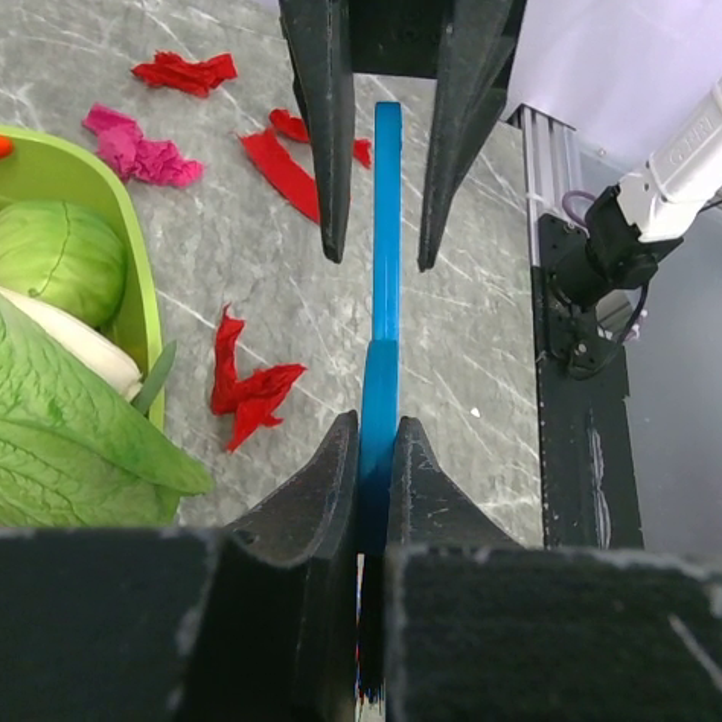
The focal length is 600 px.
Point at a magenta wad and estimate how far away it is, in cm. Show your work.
Position in the image: (137, 146)
Edge pixels: (82, 124), (188, 184)
Size in the image = sqrt((188 - 82)^2 + (184 - 124)^2) = 122 px
Physical size: about 9.7 cm
Depth = focal length * physical size / size in the image = 600 * 9.7 / 122 = 47.7 cm
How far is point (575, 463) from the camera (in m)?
0.585
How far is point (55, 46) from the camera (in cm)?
51.4
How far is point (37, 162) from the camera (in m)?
0.397
